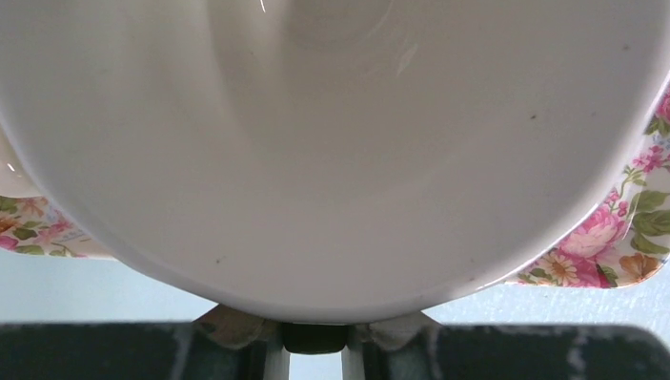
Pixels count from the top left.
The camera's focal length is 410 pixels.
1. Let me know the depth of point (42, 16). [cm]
9.3 cm
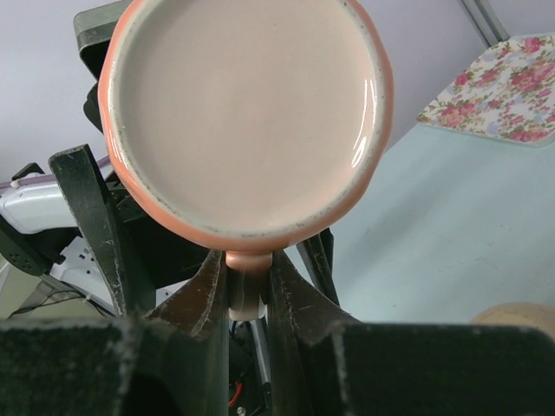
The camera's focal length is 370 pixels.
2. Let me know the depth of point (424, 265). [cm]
50.9 cm
